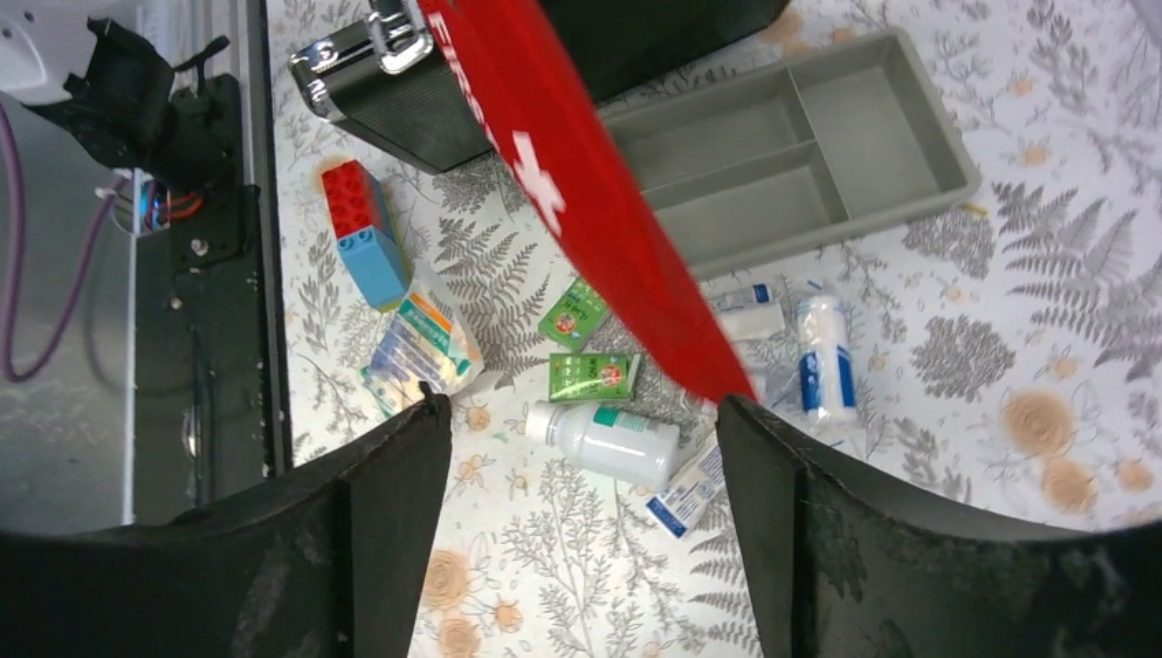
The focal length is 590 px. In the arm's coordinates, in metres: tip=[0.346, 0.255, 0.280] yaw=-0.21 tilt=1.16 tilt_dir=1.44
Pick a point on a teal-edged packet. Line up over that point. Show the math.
Teal-edged packet: pixel (587, 376)
Spot straight below the gripper: (655, 467)
Offset right in the image: about -0.047 m
Offset up in the image: about 0.065 m
Image right, in the arm's axes = (cos(yaw), sin(yaw)) = (cos(-0.21), sin(-0.21)) = (0.978, -0.208)
Image up, in the arm's axes = (-sin(yaw), cos(yaw)) = (0.208, 0.978)
Move = offset right * image right + offset up * image up = -0.047 * (0.978, -0.208) + 0.065 * (0.208, 0.978) = (-0.032, 0.073) m
Target = tip + move = (0.346, 0.255) + (-0.032, 0.073) = (0.314, 0.328) m
Length of the move = sqrt((-0.032)^2 + 0.073^2) = 0.080 m
Lined up to begin with (within 0.02 m)? 0.080 >= 0.02, so no
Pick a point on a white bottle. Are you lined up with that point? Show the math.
White bottle: pixel (615, 444)
Spot straight below the gripper: (655, 467)
Offset right in the image: about -0.024 m
Offset up in the image: about 0.014 m
Image right, in the arm's axes = (cos(yaw), sin(yaw)) = (cos(-0.21), sin(-0.21)) = (0.978, -0.208)
Image up, in the arm's axes = (-sin(yaw), cos(yaw)) = (0.208, 0.978)
Move = offset right * image right + offset up * image up = -0.024 * (0.978, -0.208) + 0.014 * (0.208, 0.978) = (-0.021, 0.019) m
Target = tip + move = (0.346, 0.255) + (-0.021, 0.019) = (0.325, 0.274) m
Length of the move = sqrt((-0.021)^2 + 0.019^2) = 0.028 m
Lined up (within 0.02 m)? 0.028 >= 0.02, so no
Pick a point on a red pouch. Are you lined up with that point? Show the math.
Red pouch: pixel (518, 40)
Spot straight below the gripper: (655, 467)
Offset right in the image: about -0.008 m
Offset up in the image: about 0.083 m
Image right, in the arm's axes = (cos(yaw), sin(yaw)) = (cos(-0.21), sin(-0.21)) = (0.978, -0.208)
Image up, in the arm's axes = (-sin(yaw), cos(yaw)) = (0.208, 0.978)
Move = offset right * image right + offset up * image up = -0.008 * (0.978, -0.208) + 0.083 * (0.208, 0.978) = (0.009, 0.083) m
Target = tip + move = (0.346, 0.255) + (0.009, 0.083) = (0.355, 0.338) m
Length of the move = sqrt(0.009^2 + 0.083^2) = 0.083 m
Lined up (within 0.02 m)? 0.083 >= 0.02, so no
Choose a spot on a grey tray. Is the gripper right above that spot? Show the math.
Grey tray: pixel (805, 154)
Spot straight below the gripper: (655, 467)
Offset right in the image: about 0.118 m
Offset up in the image: about 0.225 m
Image right, in the arm's axes = (cos(yaw), sin(yaw)) = (cos(-0.21), sin(-0.21)) = (0.978, -0.208)
Image up, in the arm's axes = (-sin(yaw), cos(yaw)) = (0.208, 0.978)
Move = offset right * image right + offset up * image up = 0.118 * (0.978, -0.208) + 0.225 * (0.208, 0.978) = (0.162, 0.196) m
Target = tip + move = (0.346, 0.255) + (0.162, 0.196) = (0.508, 0.451) m
Length of the move = sqrt(0.162^2 + 0.196^2) = 0.254 m
Lined up (within 0.02 m)? 0.254 >= 0.02, so no
